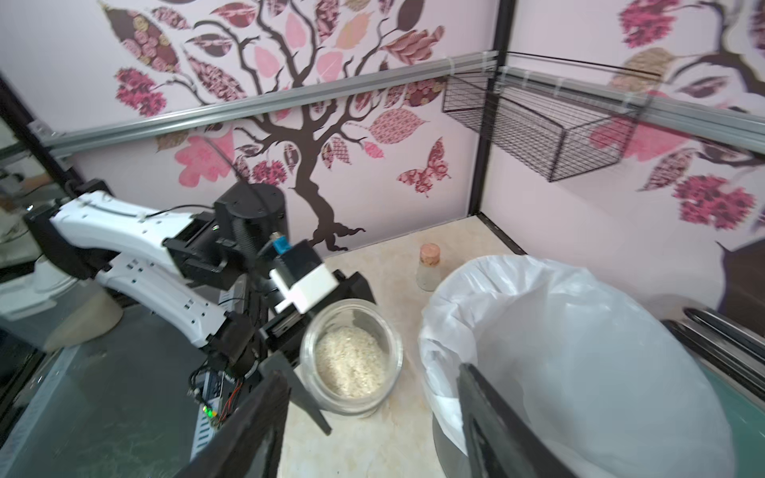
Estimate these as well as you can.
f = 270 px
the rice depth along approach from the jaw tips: 8.2 centimetres.
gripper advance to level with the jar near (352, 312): 10.6 centimetres.
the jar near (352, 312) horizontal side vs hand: Left.
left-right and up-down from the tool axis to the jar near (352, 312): 1.9 centimetres to the left, 6.7 centimetres down.
